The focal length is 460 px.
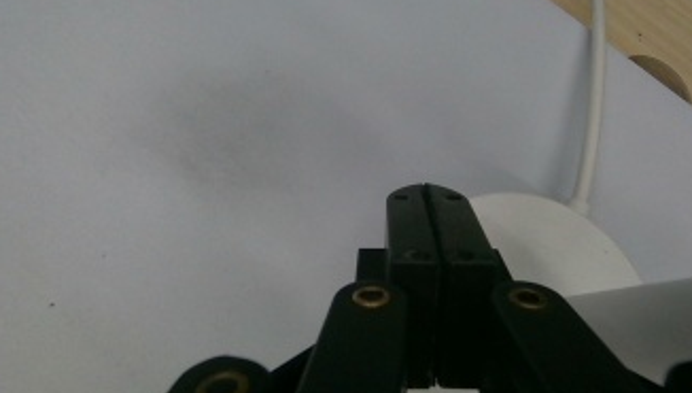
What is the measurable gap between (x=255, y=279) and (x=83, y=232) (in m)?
0.064

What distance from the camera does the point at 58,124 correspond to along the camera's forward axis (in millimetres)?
183

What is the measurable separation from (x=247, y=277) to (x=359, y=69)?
0.329 ft

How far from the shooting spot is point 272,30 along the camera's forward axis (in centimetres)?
20.4

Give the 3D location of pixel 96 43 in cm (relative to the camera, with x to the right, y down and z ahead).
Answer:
(-10.2, -6.3, 19.5)

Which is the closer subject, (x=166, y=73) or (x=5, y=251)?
(x=5, y=251)

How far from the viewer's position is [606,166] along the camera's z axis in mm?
201

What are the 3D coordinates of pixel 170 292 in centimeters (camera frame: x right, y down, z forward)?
(-6.2, 3.4, 17.0)

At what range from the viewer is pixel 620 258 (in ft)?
0.524

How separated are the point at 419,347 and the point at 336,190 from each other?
115 mm

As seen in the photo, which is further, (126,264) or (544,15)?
(544,15)

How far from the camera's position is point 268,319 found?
17.0 cm

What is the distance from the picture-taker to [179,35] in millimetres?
199

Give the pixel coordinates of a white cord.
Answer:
(597, 71)

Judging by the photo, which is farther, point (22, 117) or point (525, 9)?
point (525, 9)

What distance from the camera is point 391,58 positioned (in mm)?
206

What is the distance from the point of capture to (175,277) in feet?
0.562

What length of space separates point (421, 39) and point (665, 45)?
15.5 centimetres
